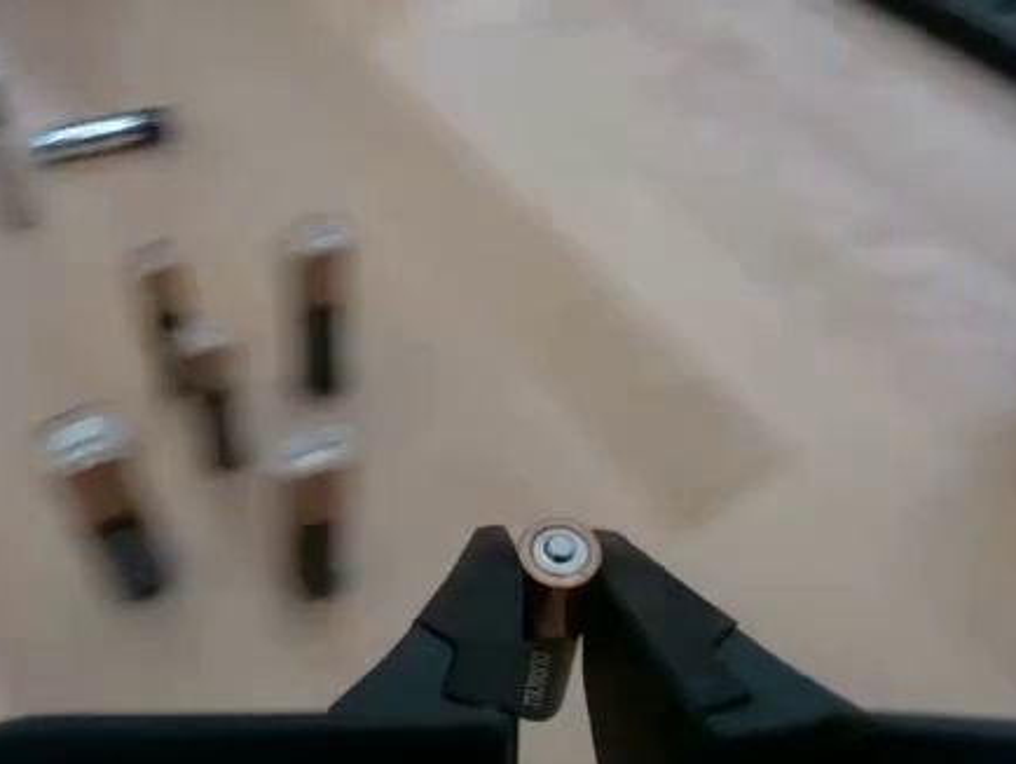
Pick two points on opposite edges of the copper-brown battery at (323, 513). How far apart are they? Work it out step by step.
Real span ≈ 1.0 cm
Opposite edges: (286, 513), (345, 513)
Span in the image = 345 - 286 = 59 px
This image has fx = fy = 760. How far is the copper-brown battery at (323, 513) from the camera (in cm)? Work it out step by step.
Depth = focal length × real span / span in the image = 760 × 1.0 / 59 = 12.9 cm
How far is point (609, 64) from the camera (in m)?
0.343
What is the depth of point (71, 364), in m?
0.197
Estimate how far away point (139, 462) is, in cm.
18.1
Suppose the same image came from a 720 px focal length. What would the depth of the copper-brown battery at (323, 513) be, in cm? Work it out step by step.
Depth = focal length × real span / span in the image = 720 × 1.0 / 59 = 12.2 cm
